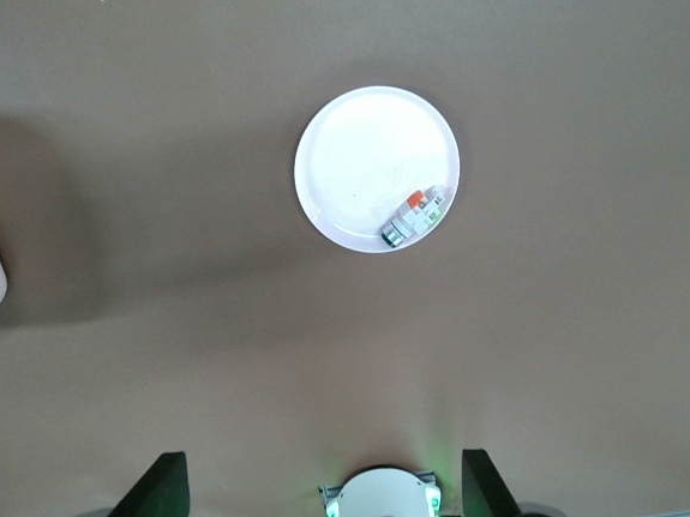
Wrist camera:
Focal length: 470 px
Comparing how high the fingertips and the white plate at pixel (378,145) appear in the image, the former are lower.
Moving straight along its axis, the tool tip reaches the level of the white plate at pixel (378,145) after 38 centimeters.
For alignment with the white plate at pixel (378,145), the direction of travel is right.
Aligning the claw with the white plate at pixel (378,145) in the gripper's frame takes 4 centimeters right and 18 centimeters up.
